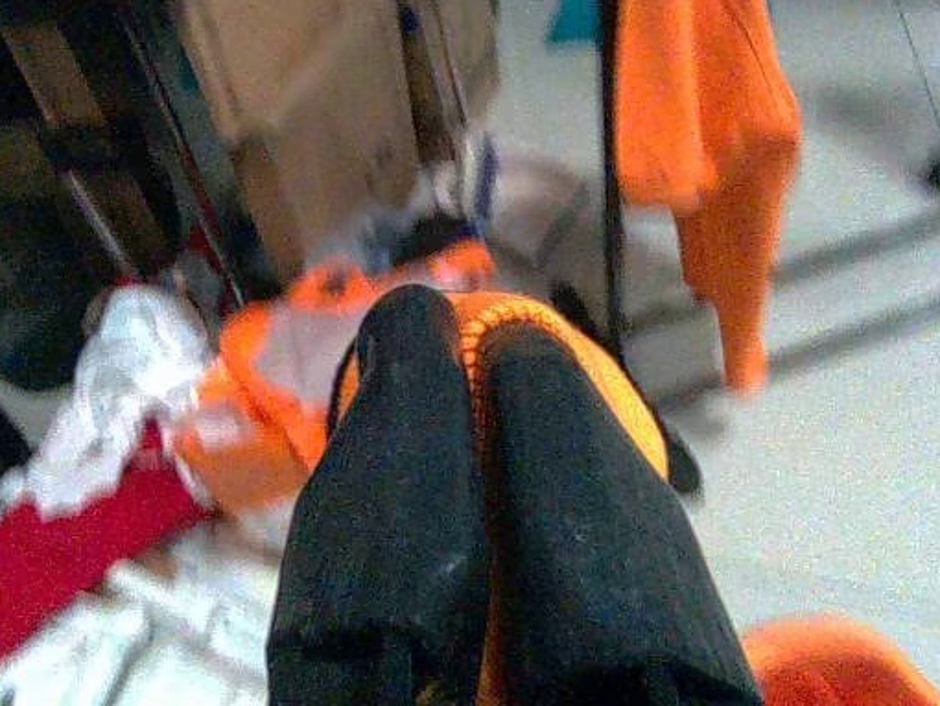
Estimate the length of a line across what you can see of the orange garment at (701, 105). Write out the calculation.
Physical size ≈ 14.7 cm
Edge pixels: (616, 105), (797, 105)
Size in the image = 797 − 616 = 181 px
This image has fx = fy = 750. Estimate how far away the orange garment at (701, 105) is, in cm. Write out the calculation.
Depth = focal length × physical size / size in the image = 750 × 14.7 / 181 = 60.9 cm
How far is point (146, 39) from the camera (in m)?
0.766
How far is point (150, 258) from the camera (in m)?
1.079
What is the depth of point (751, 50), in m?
0.616
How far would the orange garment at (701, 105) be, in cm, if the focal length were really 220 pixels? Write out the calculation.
Depth = focal length × physical size / size in the image = 220 × 14.7 / 181 = 17.9 cm
